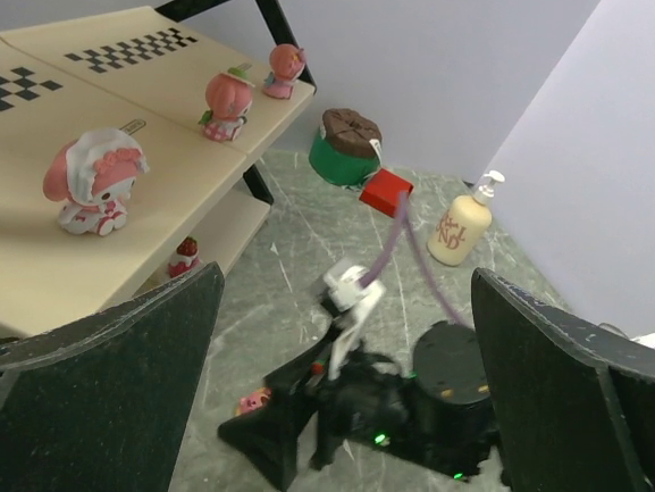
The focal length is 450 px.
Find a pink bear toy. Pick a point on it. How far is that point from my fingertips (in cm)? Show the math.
Where the fingertips would meet: pixel (343, 275), depth ≈ 14.9 cm
Pink bear toy: pixel (228, 94), depth ≈ 36.6 cm
Ahead = object depth - fingertip depth = 36.6 - 14.9 = 21.7 cm
Right of the fingertips ≈ -10.4 cm
Down from the fingertips ≈ -12.3 cm
Total distance = √(ahead² + right² + down²) = √(21.7² + (-10.4)² + (-12.3)²) = 27.0 cm
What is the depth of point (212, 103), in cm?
36.9
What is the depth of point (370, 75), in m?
0.88
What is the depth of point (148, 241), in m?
0.28
